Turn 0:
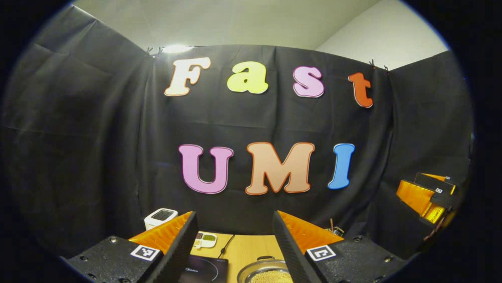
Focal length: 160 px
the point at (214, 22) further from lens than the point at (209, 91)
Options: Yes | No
Yes
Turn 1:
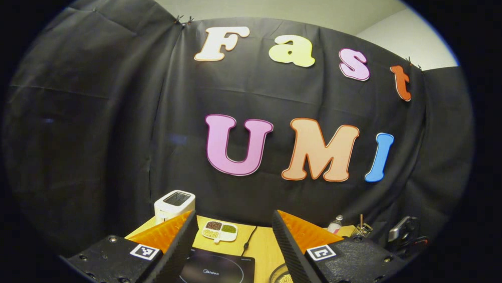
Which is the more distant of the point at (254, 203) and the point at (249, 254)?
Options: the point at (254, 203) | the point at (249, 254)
the point at (254, 203)
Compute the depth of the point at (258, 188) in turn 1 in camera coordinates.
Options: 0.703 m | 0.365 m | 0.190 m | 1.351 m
0.703 m
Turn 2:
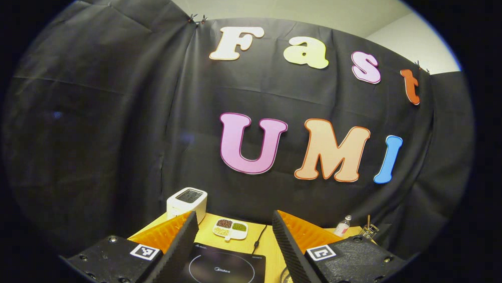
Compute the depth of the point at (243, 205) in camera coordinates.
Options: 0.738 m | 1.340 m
0.738 m
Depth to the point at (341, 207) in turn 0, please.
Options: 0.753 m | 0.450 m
0.753 m
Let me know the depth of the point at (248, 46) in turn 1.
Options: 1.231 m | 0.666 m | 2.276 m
0.666 m
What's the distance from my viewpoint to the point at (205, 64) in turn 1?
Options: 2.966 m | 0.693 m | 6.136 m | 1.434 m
0.693 m
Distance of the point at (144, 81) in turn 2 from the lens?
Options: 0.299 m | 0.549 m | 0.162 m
0.549 m
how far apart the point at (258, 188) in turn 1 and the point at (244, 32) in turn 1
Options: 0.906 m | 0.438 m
0.906 m
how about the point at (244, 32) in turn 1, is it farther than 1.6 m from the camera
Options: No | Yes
No
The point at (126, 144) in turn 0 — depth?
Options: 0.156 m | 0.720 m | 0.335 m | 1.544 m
0.720 m
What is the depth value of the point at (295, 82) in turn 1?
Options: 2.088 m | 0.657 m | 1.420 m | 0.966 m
0.657 m
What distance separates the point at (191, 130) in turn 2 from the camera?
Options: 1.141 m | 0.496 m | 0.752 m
0.752 m
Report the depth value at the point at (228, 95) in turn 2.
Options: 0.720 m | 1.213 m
0.720 m
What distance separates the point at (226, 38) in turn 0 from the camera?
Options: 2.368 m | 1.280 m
1.280 m
